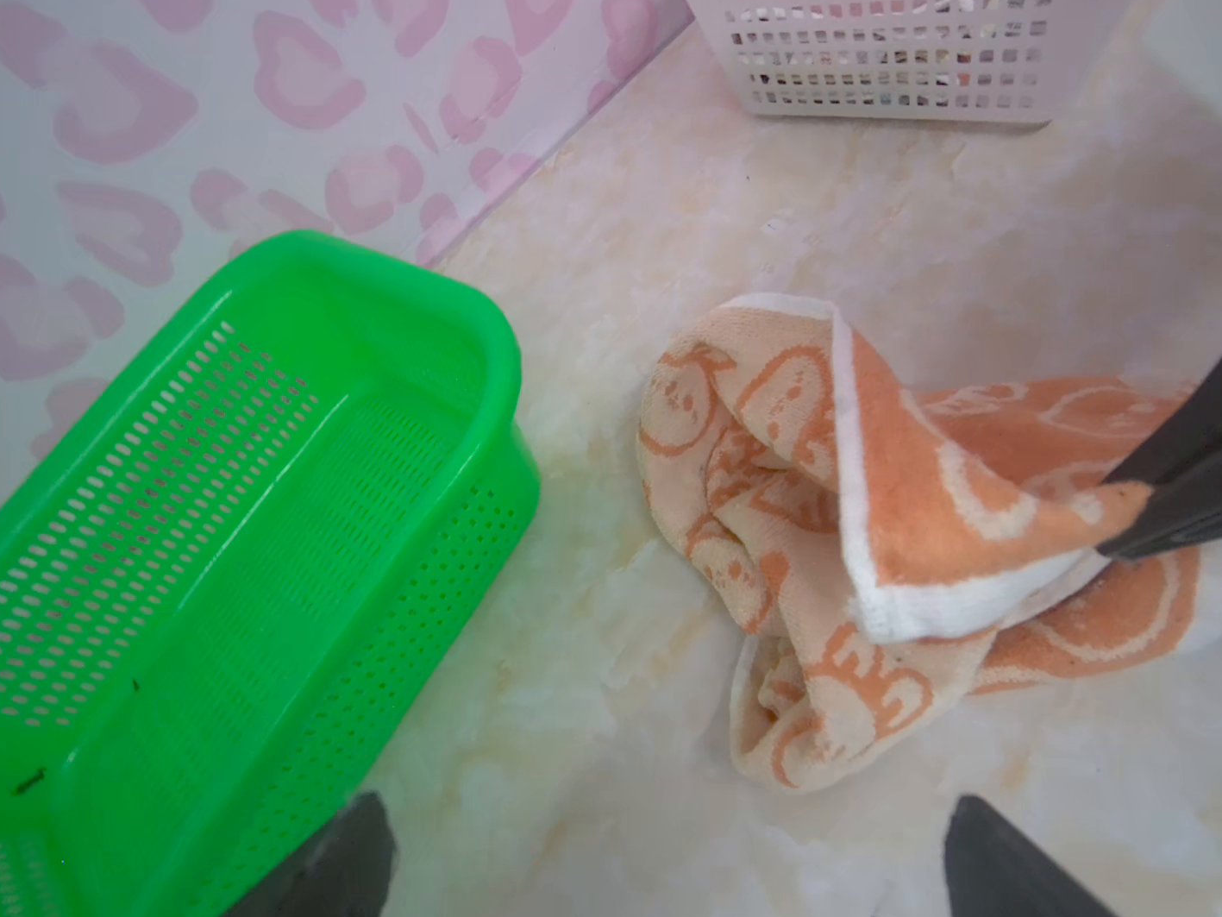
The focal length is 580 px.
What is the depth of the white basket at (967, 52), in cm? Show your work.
Real size ≈ 19.7 cm
Edges: (716, 52), (1097, 52)
Apparent size = 1097 - 716 = 381 px
Depth = focal length · real size / apparent size = 580 · 19.7 / 381 = 30.0 cm
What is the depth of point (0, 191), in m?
0.322
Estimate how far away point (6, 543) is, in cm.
31.1
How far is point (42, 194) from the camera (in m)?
0.332
